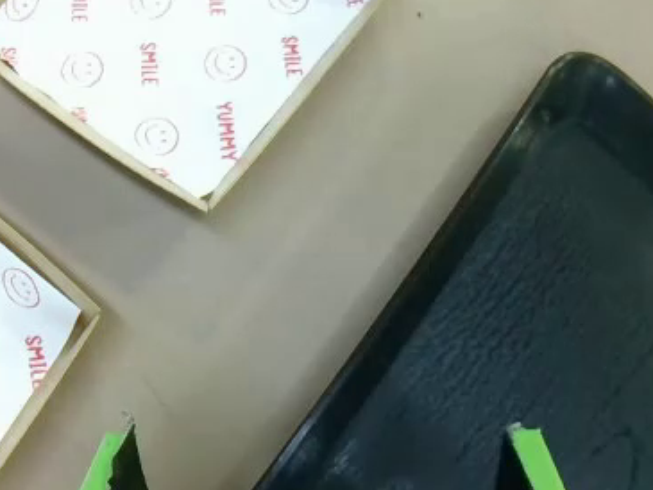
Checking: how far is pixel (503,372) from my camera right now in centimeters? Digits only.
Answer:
25.7
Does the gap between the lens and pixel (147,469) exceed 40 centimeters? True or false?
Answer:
False.
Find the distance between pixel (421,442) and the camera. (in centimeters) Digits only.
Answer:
24.6
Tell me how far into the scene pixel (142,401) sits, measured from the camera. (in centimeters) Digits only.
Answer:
23.8
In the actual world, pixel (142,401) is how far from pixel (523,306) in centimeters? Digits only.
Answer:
15.9
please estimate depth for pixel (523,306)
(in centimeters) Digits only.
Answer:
26.4
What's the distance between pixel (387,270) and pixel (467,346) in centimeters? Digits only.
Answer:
4.5
